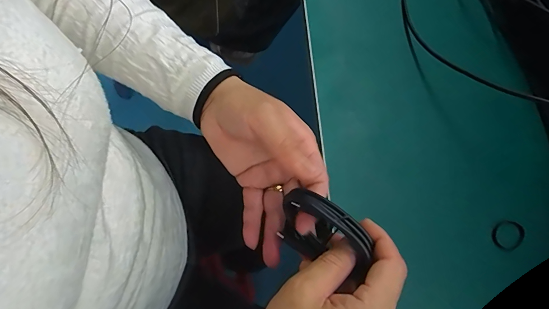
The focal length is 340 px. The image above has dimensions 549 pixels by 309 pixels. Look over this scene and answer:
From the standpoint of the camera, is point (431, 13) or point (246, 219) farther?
point (431, 13)

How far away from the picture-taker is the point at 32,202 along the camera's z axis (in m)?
0.150

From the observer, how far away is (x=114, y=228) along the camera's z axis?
249 millimetres

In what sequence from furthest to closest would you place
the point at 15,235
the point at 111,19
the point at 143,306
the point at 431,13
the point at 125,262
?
1. the point at 431,13
2. the point at 143,306
3. the point at 111,19
4. the point at 125,262
5. the point at 15,235

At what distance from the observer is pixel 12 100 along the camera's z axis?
14.6 centimetres

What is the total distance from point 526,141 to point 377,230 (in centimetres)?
20.9

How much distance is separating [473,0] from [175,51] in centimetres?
34.3

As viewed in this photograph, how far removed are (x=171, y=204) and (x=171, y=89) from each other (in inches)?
5.53

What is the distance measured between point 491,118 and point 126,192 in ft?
1.138

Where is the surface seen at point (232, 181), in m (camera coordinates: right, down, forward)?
(-0.056, 0.036, 0.456)

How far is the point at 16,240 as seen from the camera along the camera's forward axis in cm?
14.2

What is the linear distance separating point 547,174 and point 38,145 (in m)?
0.400

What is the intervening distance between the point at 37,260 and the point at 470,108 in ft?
1.213

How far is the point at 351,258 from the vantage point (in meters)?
0.222

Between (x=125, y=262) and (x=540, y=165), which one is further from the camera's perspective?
(x=540, y=165)

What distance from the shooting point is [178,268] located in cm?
35.8

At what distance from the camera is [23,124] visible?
0.500 ft

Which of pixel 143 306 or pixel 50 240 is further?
pixel 143 306

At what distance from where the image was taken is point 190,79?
269 millimetres

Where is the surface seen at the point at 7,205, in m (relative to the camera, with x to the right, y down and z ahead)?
(-0.112, 0.021, 0.142)

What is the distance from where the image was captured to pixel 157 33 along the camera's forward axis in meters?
0.281

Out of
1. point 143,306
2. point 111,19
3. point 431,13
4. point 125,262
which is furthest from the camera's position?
point 431,13

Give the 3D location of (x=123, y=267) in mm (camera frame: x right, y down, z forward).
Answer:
(-115, 86, 257)
